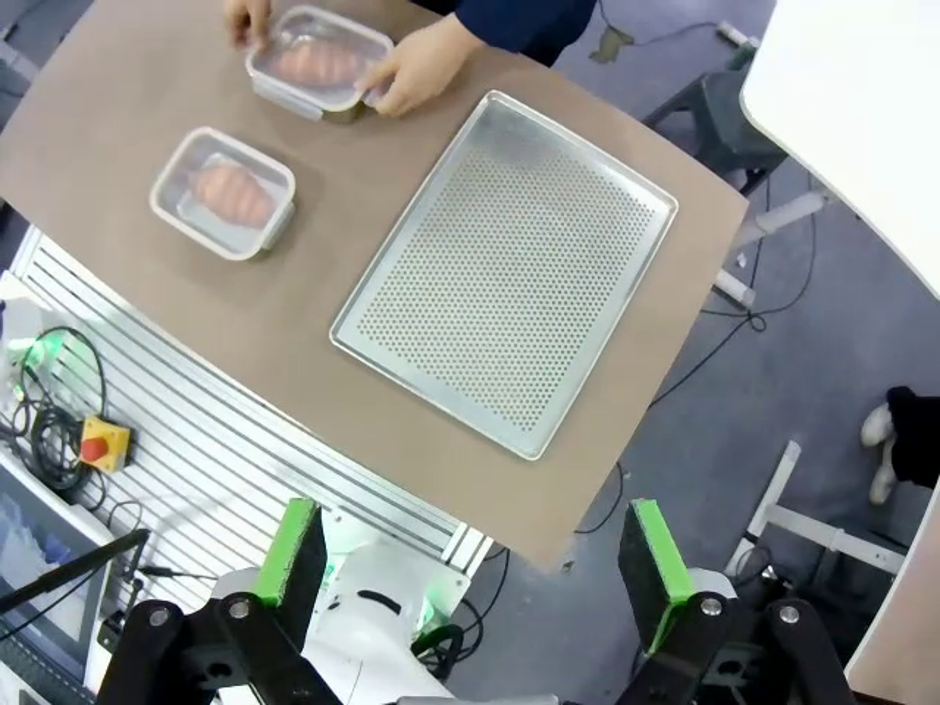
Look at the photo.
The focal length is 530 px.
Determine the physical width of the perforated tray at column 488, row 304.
Approx. 30.7 cm
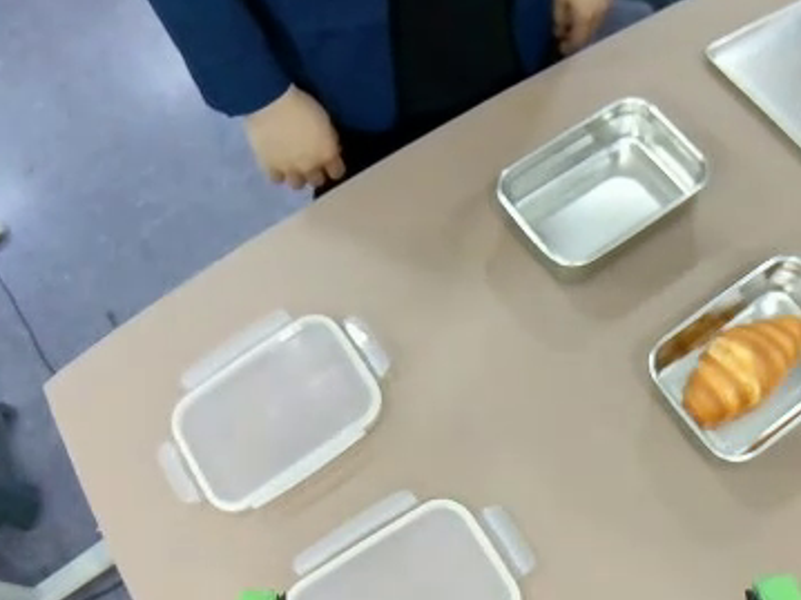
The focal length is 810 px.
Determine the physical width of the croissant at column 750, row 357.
Approx. 6.9 cm
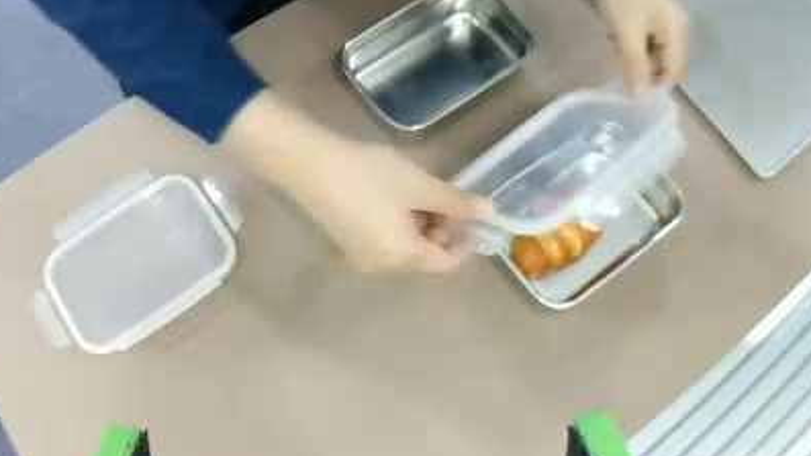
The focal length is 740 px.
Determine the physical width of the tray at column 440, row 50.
Approx. 12.1 cm
